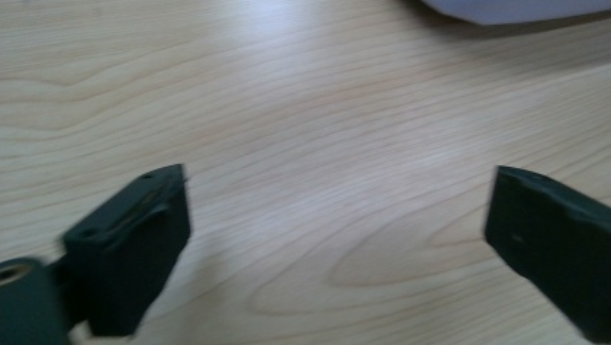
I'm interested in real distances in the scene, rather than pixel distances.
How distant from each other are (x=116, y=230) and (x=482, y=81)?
16.9 cm

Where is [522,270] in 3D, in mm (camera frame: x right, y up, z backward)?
(54, -24, -78)

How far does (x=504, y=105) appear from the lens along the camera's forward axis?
0.15 meters

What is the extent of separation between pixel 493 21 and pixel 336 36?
0.251 feet

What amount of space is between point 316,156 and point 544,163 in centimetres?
10.0

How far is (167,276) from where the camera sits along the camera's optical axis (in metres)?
0.08

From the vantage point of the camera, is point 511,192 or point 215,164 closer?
point 511,192

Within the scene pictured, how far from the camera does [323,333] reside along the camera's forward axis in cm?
10.1

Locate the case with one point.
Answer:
[505, 6]

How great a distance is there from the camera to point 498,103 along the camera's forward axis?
0.15m

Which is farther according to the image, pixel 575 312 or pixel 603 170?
pixel 603 170

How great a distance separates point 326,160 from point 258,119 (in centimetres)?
3.5

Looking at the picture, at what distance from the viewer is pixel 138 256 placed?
0.07 meters

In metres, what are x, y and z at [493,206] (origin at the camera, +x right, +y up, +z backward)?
(0.051, -0.009, -0.086)

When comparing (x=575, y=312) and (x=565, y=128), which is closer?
(x=575, y=312)

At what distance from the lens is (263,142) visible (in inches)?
5.25

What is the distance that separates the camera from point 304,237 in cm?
11.5

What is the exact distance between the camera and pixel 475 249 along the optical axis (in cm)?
11.7
